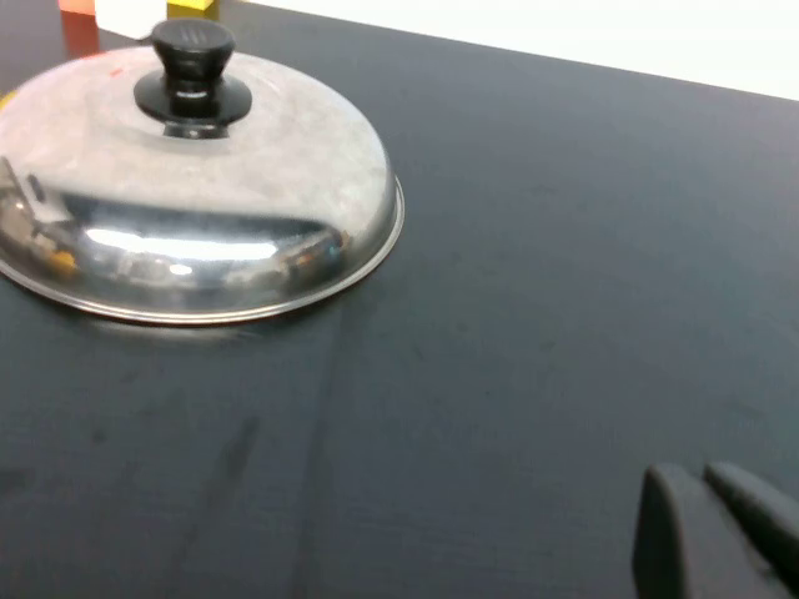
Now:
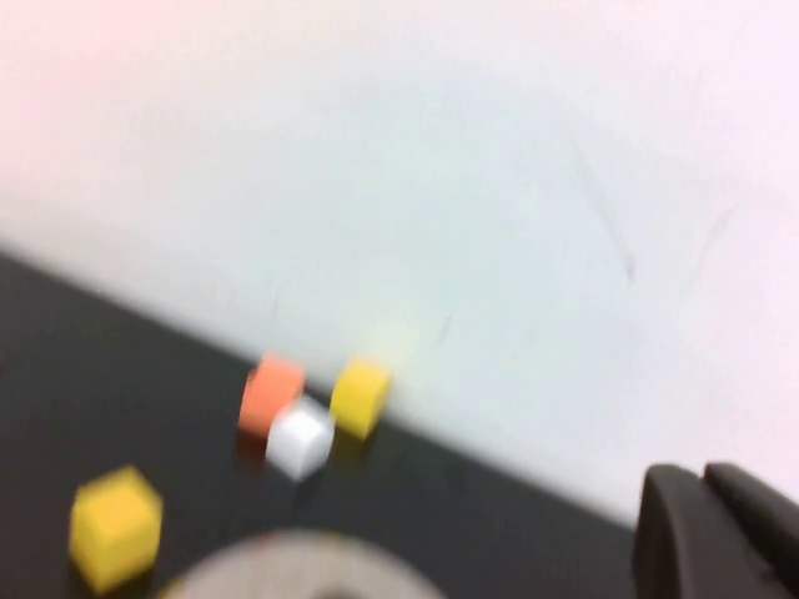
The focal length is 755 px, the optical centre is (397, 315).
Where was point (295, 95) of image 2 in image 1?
out of view
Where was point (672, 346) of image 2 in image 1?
out of view
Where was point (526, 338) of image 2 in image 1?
out of view
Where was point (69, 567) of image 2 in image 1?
out of view
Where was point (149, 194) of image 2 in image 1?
out of view
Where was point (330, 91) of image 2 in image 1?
out of view
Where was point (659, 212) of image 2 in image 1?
out of view
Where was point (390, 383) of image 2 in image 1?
out of view
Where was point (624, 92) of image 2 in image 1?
out of view
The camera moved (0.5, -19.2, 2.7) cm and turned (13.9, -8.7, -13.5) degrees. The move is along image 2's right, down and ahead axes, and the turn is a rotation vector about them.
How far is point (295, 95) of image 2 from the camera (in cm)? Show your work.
In image 1: out of view, so can't triangulate
Depth by eye: about 54.7 cm
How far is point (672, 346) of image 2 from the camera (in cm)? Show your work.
In image 1: out of view, so can't triangulate
Depth by eye: about 53.1 cm
